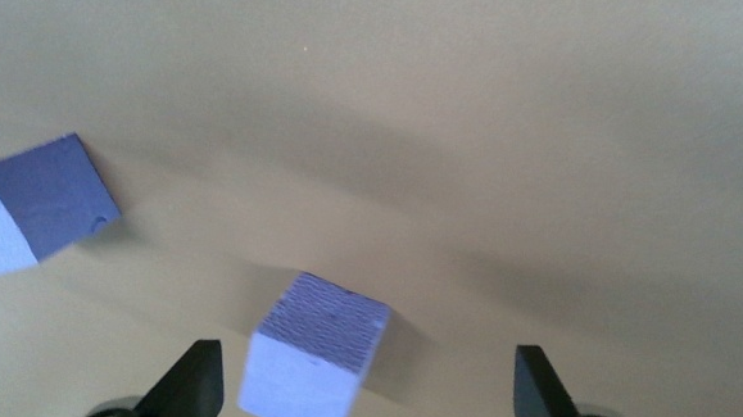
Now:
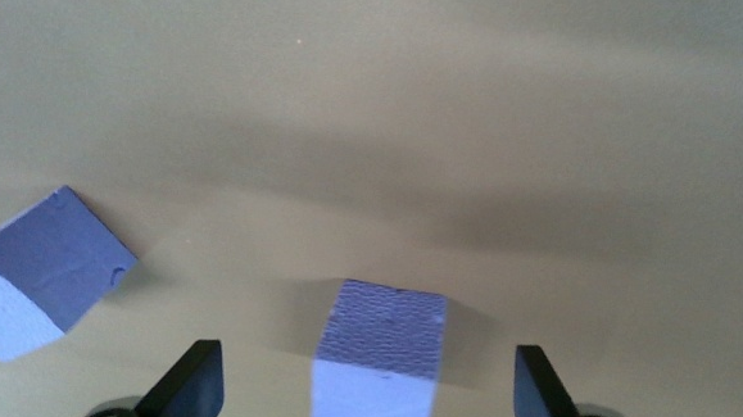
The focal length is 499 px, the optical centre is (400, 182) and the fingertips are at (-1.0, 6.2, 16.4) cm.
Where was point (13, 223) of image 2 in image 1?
[20, 155]
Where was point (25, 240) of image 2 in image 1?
[26, 171]
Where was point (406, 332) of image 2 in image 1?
[344, 329]
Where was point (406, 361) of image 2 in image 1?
[337, 352]
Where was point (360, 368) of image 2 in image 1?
[293, 349]
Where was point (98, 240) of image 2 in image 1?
[90, 188]
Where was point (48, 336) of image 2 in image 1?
[22, 262]
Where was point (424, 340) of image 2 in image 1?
[358, 339]
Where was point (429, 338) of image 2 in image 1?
[364, 338]
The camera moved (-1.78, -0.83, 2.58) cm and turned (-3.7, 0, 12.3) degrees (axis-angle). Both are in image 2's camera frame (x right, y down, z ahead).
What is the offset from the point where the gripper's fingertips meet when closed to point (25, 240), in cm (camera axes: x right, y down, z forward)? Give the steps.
In image 1: (26, 171)
Lens distortion: small
Without the rotation = (26, 171) rotated by (3.7, 0, -12.3) degrees = (29, 219)
Parallax in y = 219 - 240 = -21 px
Pixels from centre = 219 - 182 = 37 px
Depth = (focal length * move down - pixels from centre * move ahead) / parallax = (499 * (-0.83) - 37 * 2.58) / (-21) = (-414.17 - 95.46) / (-21) = -509.63 / (-21) = 24.3 cm
Right of the camera ~ -18.5 cm
Down from the camera ~ 2.9 cm
Offset = (right, down, depth) - fingertips = (-18.5, 2.9, 24.3) - (-1.0, 6.2, 16.4) = (-17.5, -3.3, 7.9) cm
Between the fingers? no
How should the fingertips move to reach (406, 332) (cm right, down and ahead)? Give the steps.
In image 1: (344, 329)
Lens distortion: small
Without the rotation = (344, 329) rotated by (3.7, 0, -12.3) degrees = (374, 303)
Parallax in x = 374 - 406 = -32 px
Pixels from centre = 374 - 400 = -26 px
Depth = (focal length * move right - pixels from centre * move ahead) / parallax = (499 * (-1.78) - (-26) * 2.58) / (-32) = (-888.22 - (-67.08)) / (-32) = -821.14 / (-32) = 25.7 cm
Right of the camera = (x - centre x) * depth / focal length = (406 - 400) * 25.7 / 499 = 0.3 cm
Down from the camera = (y - centre y) * depth / focal length = (332 - 182) * 25.7 / 499 = 7.7 cm
Offset = (right, down, depth) - fingertips = (0.3, 7.7, 25.7) - (-1.0, 6.2, 16.4) = (1.3, 1.5, 9.3) cm
Between the fingers? no
